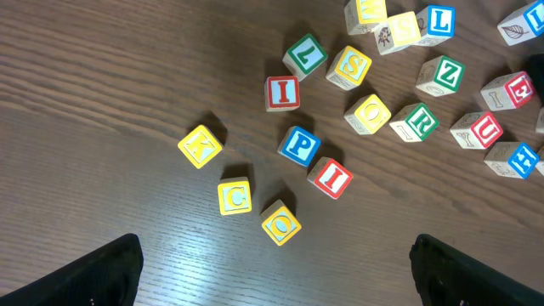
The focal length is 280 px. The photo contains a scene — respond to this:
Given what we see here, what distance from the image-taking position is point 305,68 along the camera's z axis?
0.862 feet

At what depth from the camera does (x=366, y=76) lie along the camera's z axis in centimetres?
30.3

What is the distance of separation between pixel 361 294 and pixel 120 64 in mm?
356

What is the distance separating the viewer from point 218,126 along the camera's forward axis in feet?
0.93

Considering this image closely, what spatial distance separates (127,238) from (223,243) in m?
0.21

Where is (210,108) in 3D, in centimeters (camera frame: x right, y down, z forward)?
(-6.5, -4.6, 28.3)

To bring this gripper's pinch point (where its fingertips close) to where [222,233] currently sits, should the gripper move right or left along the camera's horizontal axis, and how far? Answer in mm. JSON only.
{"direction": "left", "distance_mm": 53}

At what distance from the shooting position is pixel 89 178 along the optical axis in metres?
0.27

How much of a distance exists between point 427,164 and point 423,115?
0.220ft

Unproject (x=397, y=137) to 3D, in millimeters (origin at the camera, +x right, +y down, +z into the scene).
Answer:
(139, -18, 310)

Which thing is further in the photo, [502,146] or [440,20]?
[502,146]

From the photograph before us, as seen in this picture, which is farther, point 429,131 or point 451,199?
point 451,199

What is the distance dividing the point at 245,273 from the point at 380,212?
0.536 feet

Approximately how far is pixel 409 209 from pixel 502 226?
0.13 metres

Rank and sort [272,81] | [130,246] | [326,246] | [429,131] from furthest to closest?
[326,246]
[429,131]
[272,81]
[130,246]

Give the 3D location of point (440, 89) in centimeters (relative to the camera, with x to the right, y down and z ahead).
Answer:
(17.6, -6.7, 29.0)

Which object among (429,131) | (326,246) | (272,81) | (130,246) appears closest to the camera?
(130,246)

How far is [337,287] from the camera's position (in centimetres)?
30.8

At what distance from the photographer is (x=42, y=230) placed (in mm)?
266

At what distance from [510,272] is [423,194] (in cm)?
15.5

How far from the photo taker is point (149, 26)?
272 millimetres

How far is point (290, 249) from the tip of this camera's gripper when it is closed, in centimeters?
21.7

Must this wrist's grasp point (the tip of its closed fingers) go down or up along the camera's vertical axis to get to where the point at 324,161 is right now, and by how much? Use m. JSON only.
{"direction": "up", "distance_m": 0.026}

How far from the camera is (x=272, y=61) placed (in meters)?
0.29

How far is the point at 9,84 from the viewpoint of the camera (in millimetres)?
258

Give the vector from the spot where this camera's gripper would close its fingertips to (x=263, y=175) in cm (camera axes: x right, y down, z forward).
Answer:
(-1.1, -1.0, 19.7)
